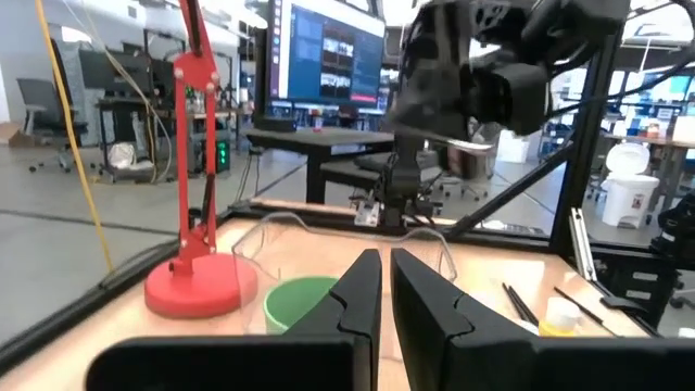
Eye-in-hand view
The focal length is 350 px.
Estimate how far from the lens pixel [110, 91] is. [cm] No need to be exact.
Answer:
Somewhere near 386 cm.
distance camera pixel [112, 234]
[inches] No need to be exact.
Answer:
I'd say 108 in.
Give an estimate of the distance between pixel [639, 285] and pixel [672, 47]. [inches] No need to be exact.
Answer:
214 in
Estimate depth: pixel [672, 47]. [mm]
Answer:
About 4371 mm from the camera.
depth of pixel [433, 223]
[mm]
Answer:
About 801 mm.
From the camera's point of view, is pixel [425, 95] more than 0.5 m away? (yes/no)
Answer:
no
